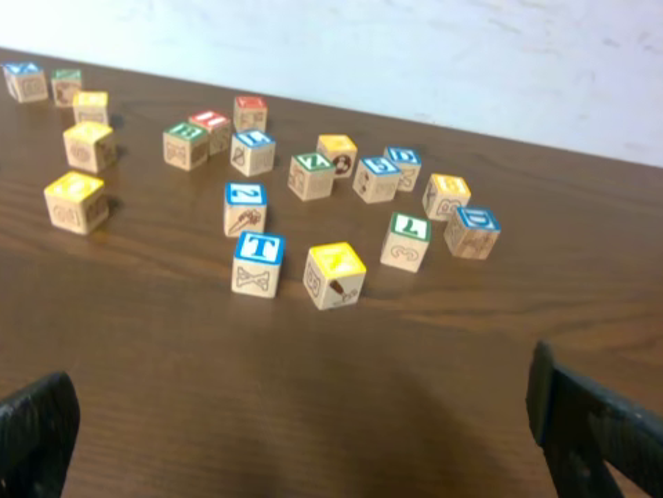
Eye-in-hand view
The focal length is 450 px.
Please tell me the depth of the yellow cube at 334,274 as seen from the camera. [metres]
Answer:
From the viewpoint of this photo, the yellow cube at 334,274 is 0.28 metres away.
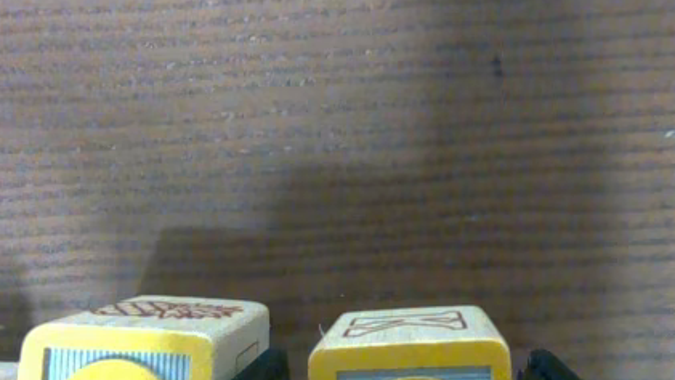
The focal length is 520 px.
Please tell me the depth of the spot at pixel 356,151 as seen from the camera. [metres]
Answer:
From the viewpoint of this photo, the spot at pixel 356,151 is 0.11 metres away.
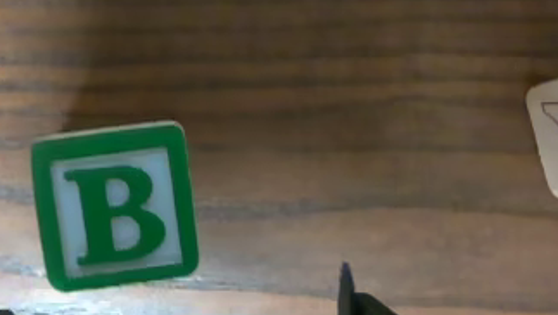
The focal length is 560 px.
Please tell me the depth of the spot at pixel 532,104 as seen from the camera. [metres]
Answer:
From the viewpoint of this photo, the spot at pixel 532,104 is 0.15 metres away.
